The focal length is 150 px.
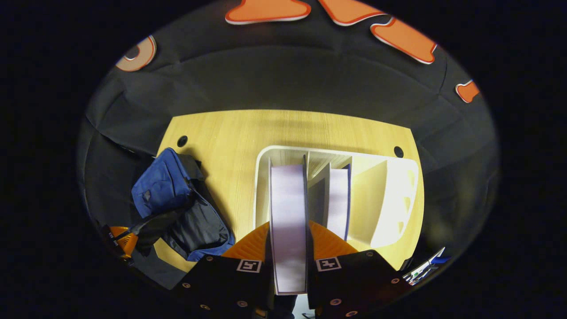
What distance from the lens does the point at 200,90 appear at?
315 mm

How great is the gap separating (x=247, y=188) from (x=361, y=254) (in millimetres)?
367

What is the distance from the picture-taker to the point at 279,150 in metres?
0.237

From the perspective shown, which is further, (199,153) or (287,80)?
(199,153)

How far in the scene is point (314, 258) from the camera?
0.070m

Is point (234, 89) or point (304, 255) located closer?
point (304, 255)

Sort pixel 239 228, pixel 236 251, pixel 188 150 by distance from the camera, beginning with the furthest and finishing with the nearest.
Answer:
1. pixel 188 150
2. pixel 239 228
3. pixel 236 251

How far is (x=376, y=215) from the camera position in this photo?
23.7 centimetres

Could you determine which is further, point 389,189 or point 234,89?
point 234,89

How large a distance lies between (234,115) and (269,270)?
1.697 feet

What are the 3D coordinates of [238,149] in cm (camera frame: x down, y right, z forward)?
(-5.2, -14.5, 43.2)

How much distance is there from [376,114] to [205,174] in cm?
63.3

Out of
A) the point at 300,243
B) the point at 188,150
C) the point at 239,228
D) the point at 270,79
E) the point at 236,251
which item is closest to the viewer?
the point at 236,251

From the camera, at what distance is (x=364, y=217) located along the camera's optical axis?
0.941 feet

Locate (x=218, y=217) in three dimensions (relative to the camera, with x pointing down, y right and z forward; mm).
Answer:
(157, -170, 316)

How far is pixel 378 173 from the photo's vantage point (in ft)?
0.851

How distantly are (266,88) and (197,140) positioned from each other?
326 mm

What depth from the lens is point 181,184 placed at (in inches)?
11.87

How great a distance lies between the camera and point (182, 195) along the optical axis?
301 millimetres

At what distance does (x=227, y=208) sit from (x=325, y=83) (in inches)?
18.44

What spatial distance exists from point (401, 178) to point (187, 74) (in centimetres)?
58.1

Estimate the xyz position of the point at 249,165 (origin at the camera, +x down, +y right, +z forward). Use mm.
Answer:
(6, -104, 414)

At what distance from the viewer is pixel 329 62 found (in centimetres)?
20.4
